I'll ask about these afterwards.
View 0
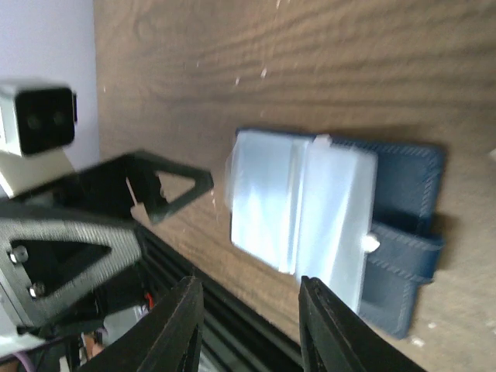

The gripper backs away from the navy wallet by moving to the left.
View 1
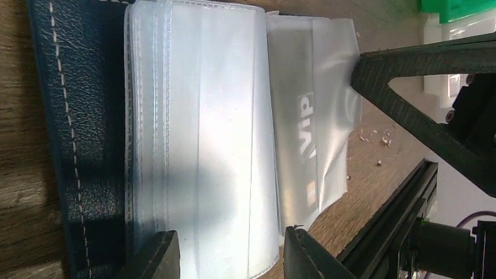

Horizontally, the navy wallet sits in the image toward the left.
